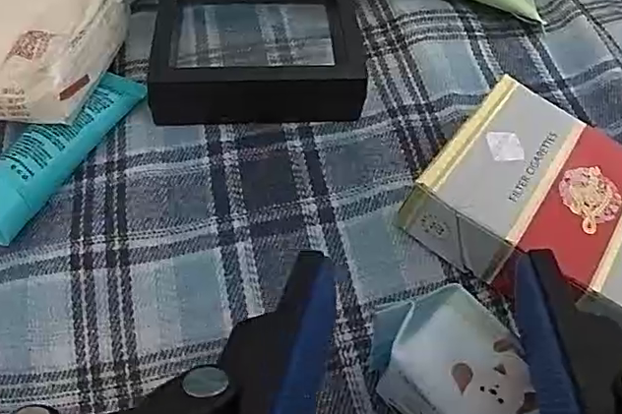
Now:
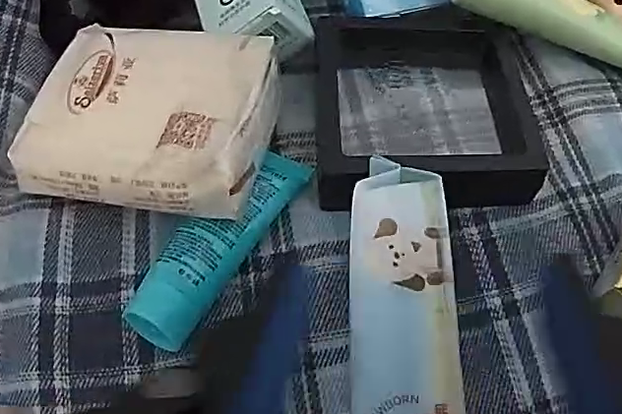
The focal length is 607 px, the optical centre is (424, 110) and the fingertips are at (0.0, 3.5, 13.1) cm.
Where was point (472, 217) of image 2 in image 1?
[298, 132]
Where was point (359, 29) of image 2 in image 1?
out of view
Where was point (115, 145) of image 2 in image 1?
out of view
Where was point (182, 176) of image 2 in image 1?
[20, 83]
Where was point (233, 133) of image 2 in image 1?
[66, 44]
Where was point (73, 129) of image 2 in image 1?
out of view
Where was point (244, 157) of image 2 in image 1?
[76, 67]
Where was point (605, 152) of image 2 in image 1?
[444, 74]
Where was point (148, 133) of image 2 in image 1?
out of view
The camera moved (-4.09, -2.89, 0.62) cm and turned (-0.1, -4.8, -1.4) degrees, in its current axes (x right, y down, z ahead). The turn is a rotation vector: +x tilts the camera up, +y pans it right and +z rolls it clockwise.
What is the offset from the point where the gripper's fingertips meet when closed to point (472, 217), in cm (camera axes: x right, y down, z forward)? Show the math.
Match in image 1: (298, 132)
Lens distortion: small
Corrected for the turn = (298, 132) rotated by (0.1, 4.8, 1.4) degrees = (350, 128)
Parallax in x = 350 − 472 = -122 px
Pixels from centre = 350 − 424 = -74 px
Depth = (focal length × move right − pixels from centre × move ahead) / parallax = (607 × (-4.09) − (-74) × 0.62) / (-122) = (-2482.63 − (-45.88)) / (-122) = -2436.75 / (-122) = 20.0 cm
Right of the camera = (x − centre x) × depth / focal length = (472 − 424) × 20.0 / 607 = 1.6 cm
Down from the camera = (y − centre y) × depth / focal length = (217 − 110) × 20.0 / 607 = 3.5 cm
From the fingertips = (right, down, depth) − fingertips = (1.6, 3.5, 20.0) − (0.0, 3.5, 13.1) = (1.6, 0.0, 6.9) cm
Between the fingers? no
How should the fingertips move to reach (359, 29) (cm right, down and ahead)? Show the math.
Match in image 1: out of view, so can't triangulate
Estimated depth ≈ 21.9 cm
Right of the camera = (x − centre x) × depth / focal length = (359 − 424) × 21.9 / 607 = -2.3 cm
Down from the camera = (y − centre y) × depth / focal length = (29 − 110) × 21.9 / 607 = -2.9 cm
From the fingertips = (right, down, depth) − fingertips = (-2.3, -2.9, 21.9) − (0.0, 3.5, 13.1) = (-2.3, -6.4, 8.8) cm
Between the fingers? no
